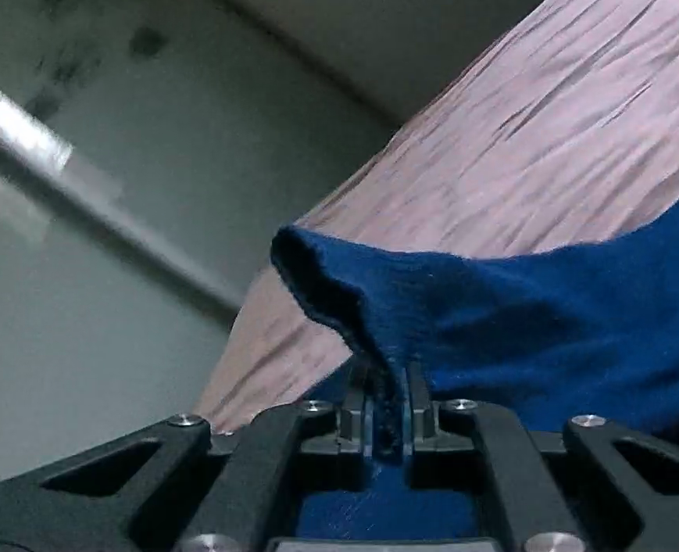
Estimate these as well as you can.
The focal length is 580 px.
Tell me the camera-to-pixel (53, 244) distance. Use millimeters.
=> Approximately 1124 mm.
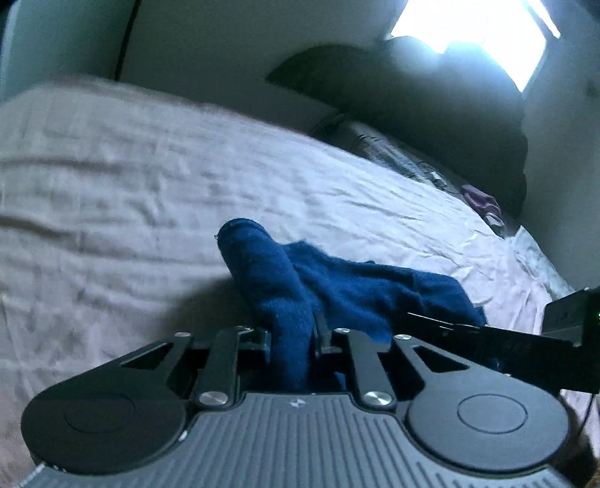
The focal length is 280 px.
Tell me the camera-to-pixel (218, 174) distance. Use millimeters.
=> Approximately 294 mm.
